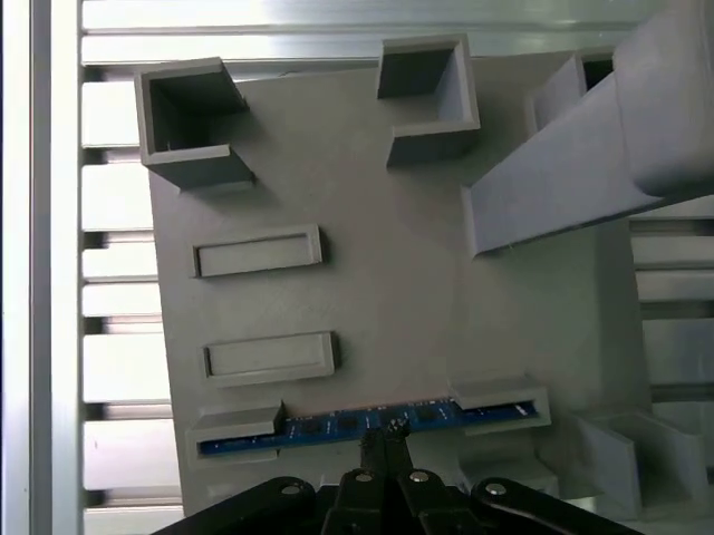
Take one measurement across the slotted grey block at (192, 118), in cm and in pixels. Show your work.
Physical span ≈ 5.2 cm
Opposite edges: (188, 61), (198, 187)
Span in pixels = sqrt((198 - 188)^2 + (187 - 61)^2) = 126 px
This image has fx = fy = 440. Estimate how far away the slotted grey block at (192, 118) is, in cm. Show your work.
Depth = focal length * physical span / span in pixels = 440 * 5.2 / 126 = 18.2 cm
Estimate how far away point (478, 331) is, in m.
0.200
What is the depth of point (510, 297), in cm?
20.1
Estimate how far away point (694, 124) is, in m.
0.064
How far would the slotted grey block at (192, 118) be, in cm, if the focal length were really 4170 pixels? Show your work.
Depth = focal length * physical span / span in pixels = 4170 * 5.2 / 126 = 172.1 cm
